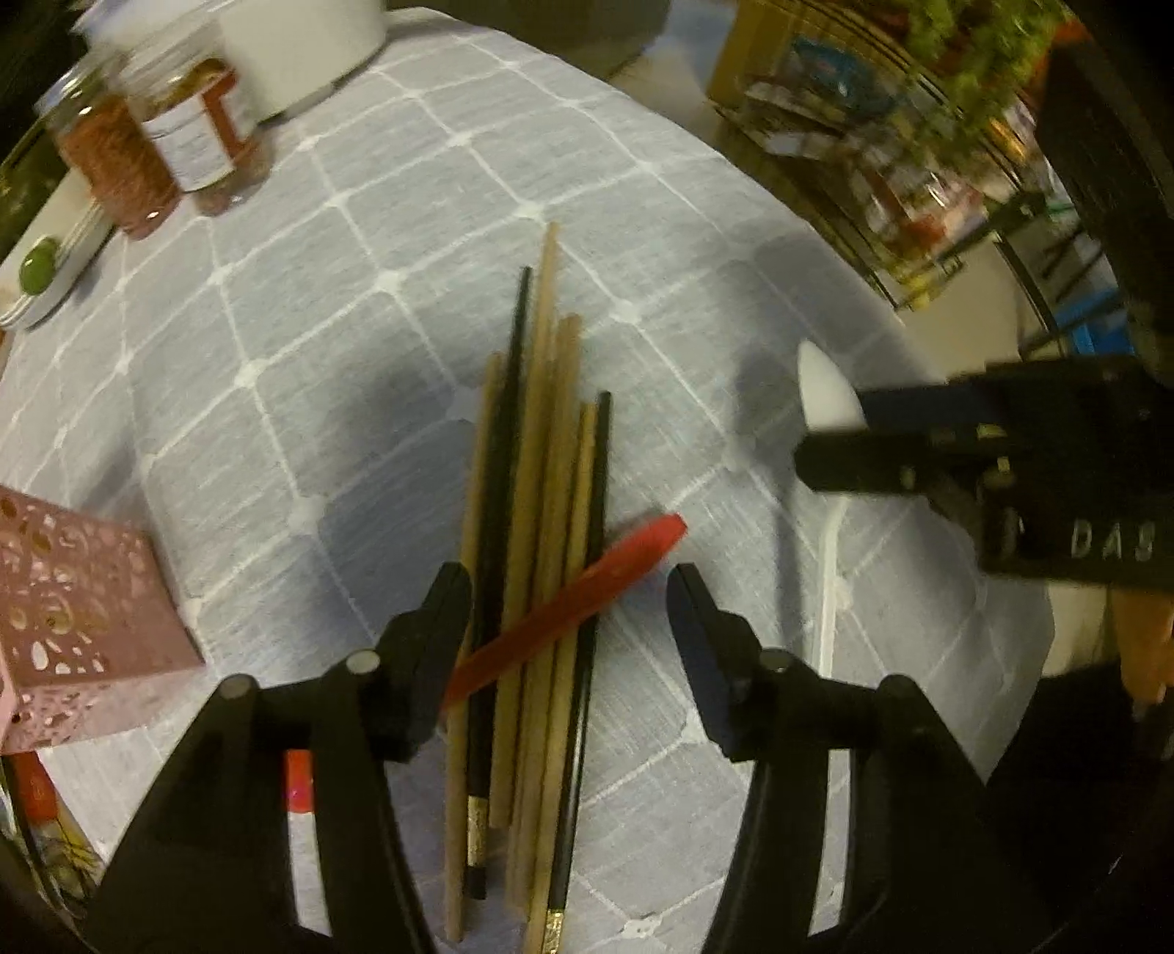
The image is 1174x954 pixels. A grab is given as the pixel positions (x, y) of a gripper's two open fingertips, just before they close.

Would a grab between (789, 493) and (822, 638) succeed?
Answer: No

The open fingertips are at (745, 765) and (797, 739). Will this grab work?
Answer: No

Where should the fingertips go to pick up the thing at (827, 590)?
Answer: [[777, 592], [842, 576]]

